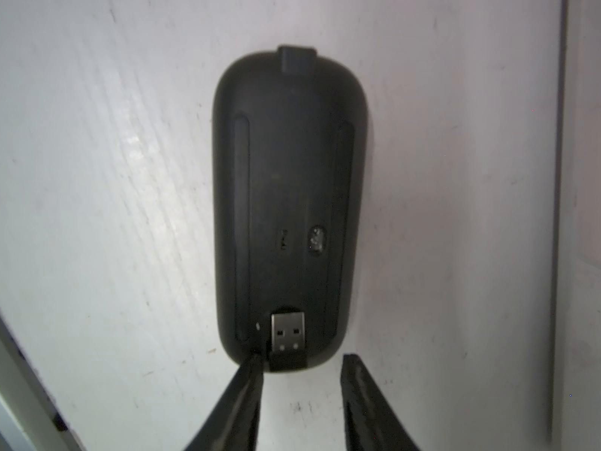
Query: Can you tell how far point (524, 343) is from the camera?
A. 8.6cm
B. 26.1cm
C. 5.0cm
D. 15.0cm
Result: D. 15.0cm
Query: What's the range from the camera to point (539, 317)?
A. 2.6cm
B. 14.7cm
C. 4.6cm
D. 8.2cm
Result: B. 14.7cm
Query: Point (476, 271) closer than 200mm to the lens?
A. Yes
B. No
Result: A. Yes
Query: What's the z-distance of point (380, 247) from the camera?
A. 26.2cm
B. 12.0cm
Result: B. 12.0cm
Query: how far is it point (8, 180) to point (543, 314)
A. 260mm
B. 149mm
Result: A. 260mm
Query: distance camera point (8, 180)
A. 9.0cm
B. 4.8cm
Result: A. 9.0cm
